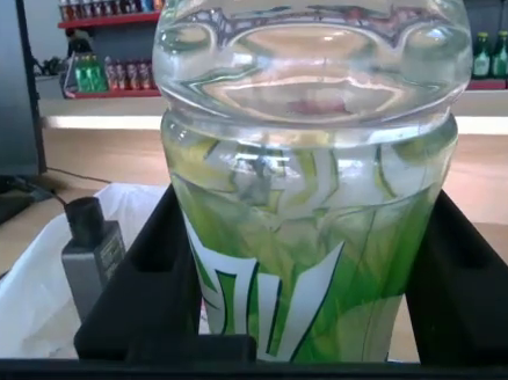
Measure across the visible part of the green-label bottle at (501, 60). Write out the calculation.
True span ~ 19.1 cm
Opposite edges: (501, 31), (501, 78)
Span in pixels = 78 - 31 = 47 px
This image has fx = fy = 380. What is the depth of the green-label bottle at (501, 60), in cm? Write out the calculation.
Depth = focal length * true span / span in pixels = 380 * 19.1 / 47 = 154.4 cm
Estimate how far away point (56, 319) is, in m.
0.360
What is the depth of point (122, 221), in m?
0.437
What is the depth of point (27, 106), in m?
0.512
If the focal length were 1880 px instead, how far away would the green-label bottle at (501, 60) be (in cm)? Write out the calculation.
Depth = focal length * true span / span in pixels = 1880 * 19.1 / 47 = 764.0 cm
